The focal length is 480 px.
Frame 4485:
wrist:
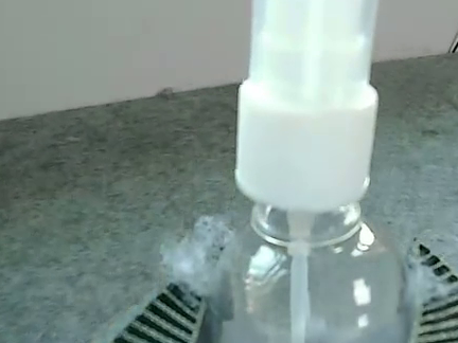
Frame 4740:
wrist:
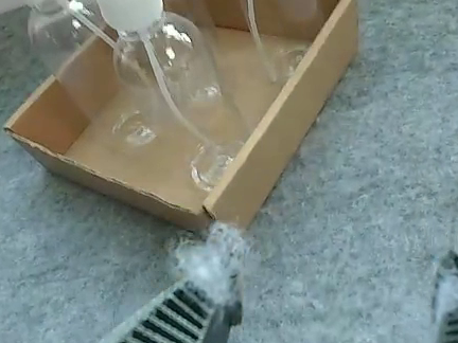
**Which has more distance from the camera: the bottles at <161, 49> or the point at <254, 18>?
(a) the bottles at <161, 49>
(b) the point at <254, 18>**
(b)

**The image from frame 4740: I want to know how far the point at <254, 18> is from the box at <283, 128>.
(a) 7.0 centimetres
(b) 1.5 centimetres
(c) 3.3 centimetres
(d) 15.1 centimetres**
(a)

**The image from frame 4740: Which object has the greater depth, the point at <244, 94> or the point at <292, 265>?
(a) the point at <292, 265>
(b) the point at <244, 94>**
(b)

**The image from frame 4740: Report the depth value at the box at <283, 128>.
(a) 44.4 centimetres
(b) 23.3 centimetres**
(b)

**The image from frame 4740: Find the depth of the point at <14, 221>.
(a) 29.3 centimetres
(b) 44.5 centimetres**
(a)

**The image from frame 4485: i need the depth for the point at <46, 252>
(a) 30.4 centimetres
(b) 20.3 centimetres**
(a)

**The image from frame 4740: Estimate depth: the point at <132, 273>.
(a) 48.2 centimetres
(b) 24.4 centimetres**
(b)

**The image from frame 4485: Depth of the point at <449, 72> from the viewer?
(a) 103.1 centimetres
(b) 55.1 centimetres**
(b)

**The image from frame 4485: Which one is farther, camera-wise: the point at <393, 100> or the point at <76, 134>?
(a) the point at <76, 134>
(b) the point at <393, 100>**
(b)

